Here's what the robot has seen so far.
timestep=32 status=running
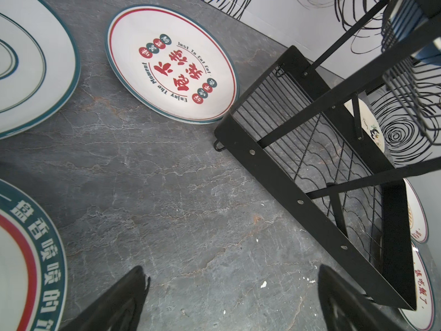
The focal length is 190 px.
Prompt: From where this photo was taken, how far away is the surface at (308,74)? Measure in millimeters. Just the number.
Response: 398

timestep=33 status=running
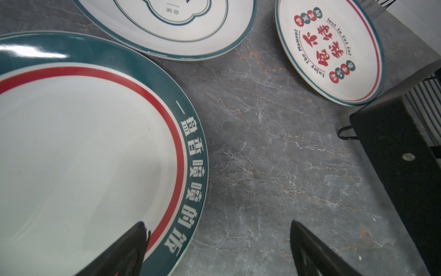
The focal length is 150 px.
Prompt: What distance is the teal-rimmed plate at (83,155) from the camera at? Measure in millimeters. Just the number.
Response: 130

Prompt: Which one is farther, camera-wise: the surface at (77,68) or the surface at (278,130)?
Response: surface at (278,130)

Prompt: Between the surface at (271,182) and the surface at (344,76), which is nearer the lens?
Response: surface at (271,182)

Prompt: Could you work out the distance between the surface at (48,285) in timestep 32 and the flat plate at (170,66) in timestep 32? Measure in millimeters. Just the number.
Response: 282

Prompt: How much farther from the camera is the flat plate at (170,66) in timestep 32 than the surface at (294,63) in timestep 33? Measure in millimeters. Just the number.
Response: 114

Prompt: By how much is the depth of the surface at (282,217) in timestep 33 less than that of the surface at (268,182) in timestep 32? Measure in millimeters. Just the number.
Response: 96

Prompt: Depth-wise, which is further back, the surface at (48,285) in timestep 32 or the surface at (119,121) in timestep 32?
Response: surface at (119,121) in timestep 32

